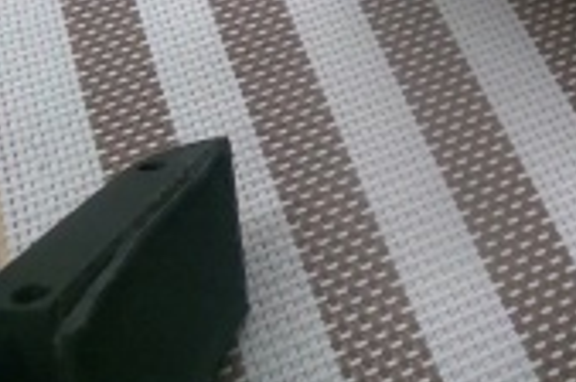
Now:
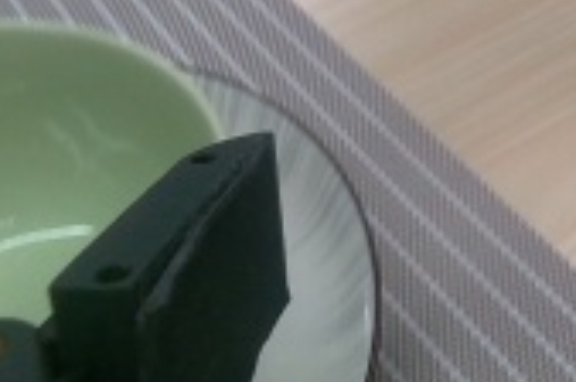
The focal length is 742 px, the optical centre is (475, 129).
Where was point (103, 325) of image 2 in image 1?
on the gripper
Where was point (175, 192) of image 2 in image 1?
on the gripper
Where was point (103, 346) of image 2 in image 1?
on the gripper
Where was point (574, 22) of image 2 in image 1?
out of view
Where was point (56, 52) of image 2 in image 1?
out of view
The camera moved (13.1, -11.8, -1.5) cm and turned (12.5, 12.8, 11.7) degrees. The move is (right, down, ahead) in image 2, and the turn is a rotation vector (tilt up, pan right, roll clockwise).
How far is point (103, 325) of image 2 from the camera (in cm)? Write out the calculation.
In image 1: it moves with the camera, so can't triangulate
Depth by eye ≈ 6.2 cm
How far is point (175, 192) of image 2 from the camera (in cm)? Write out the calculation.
In image 1: it moves with the camera, so can't triangulate
Depth by eye ≈ 7.9 cm
